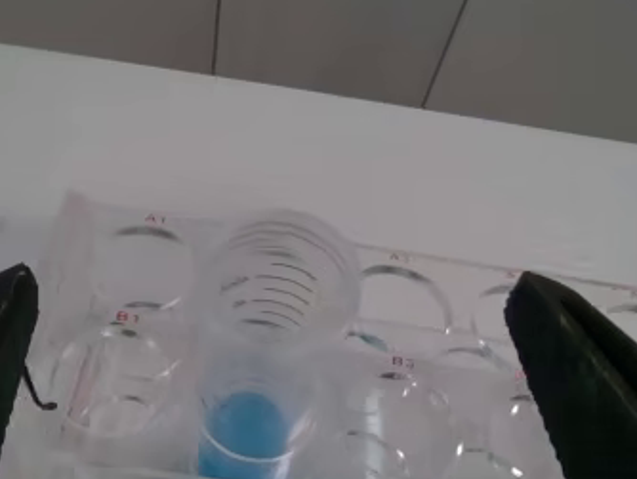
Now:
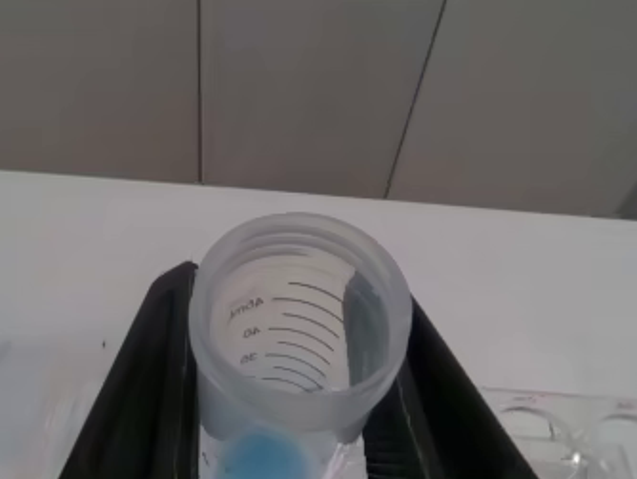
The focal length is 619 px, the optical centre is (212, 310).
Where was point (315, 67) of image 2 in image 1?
[334, 22]
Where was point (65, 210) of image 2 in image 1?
[73, 91]
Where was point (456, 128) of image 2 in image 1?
[475, 98]
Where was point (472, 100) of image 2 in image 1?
[494, 68]
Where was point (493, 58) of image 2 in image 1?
[521, 23]
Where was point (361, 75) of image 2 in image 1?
[381, 34]
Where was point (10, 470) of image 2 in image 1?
out of view
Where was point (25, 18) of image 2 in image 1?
out of view
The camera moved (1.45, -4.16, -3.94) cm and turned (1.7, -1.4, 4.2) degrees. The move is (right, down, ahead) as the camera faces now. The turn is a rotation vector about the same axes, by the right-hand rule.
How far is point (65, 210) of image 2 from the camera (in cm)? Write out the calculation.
Match in image 1: (73, 91)
Lens distortion: small
Corrected for the turn = (73, 91) rotated by (-1.7, 1.4, -4.2) degrees = (75, 123)
Shift in y = 123 - 210 = -87 px
Pixels from centre = 123 - 310 = -187 px
Depth = (focal length · move down - pixels from centre · move ahead) / shift = (619 · (-4.16) - (-187) · (-3.94)) / (-87) = (-2575.04 - 736.78) / (-87) = -3311.82 / (-87) = 38.1 cm
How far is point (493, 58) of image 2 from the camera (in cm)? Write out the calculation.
Match in image 1: (521, 23)
Lens distortion: small
Corrected for the turn = (521, 23) rotated by (-1.7, 1.4, -4.2) degrees = (514, 19)
Shift in y = 19 - 58 = -39 px
Pixels from centre = 19 - 310 = -291 px
Depth = (focal length · move down - pixels from centre · move ahead) / shift = (619 · (-4.16) - (-291) · (-3.94)) / (-39) = (-2575.04 - 1146.54) / (-39) = -3721.58 / (-39) = 95.4 cm
